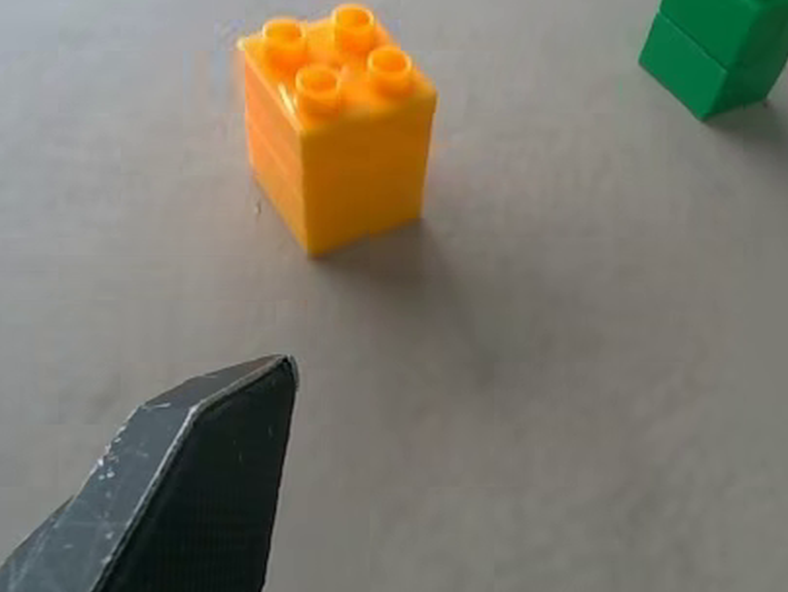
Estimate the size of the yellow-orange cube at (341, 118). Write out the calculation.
Real span ≈ 4.4 cm
Edge pixels: (320, 21), (366, 234)
Span in the image = √((366 − 320)² + (234 − 21)²) = 218 px
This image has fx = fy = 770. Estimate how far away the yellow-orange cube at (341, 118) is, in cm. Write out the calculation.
Depth = focal length × real span / span in the image = 770 × 4.4 / 218 = 15.5 cm
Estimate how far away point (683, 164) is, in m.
0.200
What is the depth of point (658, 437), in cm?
15.1
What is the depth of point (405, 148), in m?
0.155
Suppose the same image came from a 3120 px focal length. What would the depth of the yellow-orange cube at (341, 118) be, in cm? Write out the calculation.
Depth = focal length × real span / span in the image = 3120 × 4.4 / 218 = 63.0 cm
